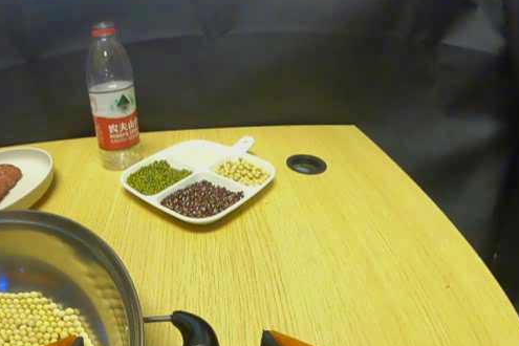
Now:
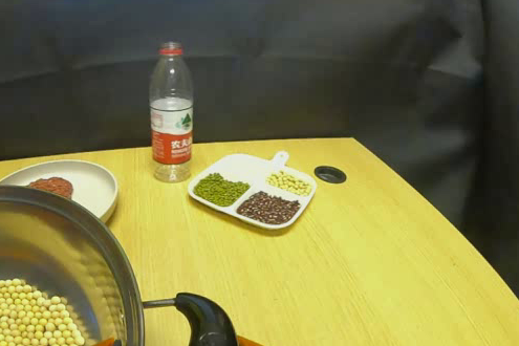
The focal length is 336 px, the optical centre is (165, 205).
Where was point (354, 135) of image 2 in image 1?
[356, 122]
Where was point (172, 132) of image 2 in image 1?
[108, 115]
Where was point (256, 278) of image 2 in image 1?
[151, 278]
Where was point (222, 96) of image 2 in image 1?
[189, 79]
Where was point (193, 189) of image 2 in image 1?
[128, 176]
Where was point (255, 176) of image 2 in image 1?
[202, 163]
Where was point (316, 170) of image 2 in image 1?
[289, 159]
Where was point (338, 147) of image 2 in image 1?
[330, 134]
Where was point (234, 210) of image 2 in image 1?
[158, 199]
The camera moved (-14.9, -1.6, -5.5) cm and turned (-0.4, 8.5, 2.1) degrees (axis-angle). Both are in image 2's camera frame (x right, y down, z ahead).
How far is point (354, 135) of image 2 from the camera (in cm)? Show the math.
Same point in image 1: (356, 122)
Lens distortion: too large to triangulate
Depth ≈ 62.0 cm
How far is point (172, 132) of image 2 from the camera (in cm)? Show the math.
Same point in image 1: (108, 115)
Lens distortion: too large to triangulate
Depth ≈ 45.9 cm
